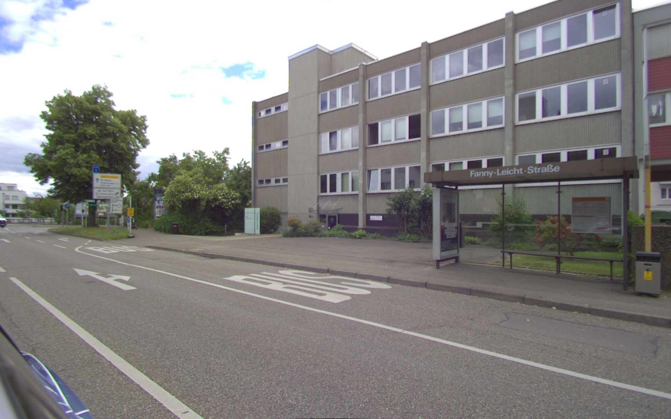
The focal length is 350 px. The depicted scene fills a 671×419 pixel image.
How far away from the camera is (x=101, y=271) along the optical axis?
451 inches

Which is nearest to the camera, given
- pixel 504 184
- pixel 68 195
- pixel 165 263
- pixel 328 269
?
pixel 504 184

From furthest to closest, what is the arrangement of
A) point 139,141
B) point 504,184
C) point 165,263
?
point 139,141
point 165,263
point 504,184

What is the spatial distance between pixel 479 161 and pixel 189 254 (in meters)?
16.1

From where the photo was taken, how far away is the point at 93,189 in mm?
34152

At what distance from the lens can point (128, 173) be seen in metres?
38.0

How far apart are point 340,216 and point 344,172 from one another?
325cm

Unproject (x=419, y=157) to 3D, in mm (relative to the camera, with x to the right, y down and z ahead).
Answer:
(5712, -3146, 22367)

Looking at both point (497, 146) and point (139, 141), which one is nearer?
point (497, 146)

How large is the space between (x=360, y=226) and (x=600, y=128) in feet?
47.5

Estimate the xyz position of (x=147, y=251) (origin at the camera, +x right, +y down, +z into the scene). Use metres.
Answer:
(-9.90, 2.27, 18.85)

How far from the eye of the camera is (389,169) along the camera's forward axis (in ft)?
78.1

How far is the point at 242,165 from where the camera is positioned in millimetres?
34875

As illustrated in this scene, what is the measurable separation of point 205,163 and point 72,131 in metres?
13.4

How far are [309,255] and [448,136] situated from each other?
12.5 metres

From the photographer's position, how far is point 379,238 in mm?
23782

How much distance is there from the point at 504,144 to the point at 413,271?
1280cm

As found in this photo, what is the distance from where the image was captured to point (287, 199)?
30439mm

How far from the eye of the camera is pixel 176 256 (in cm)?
1633

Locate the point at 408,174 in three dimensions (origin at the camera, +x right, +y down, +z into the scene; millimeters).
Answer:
(5139, -2137, 22913)

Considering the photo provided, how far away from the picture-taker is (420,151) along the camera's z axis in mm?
21945

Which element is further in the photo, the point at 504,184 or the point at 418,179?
the point at 418,179

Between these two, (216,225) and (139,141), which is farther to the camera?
(139,141)
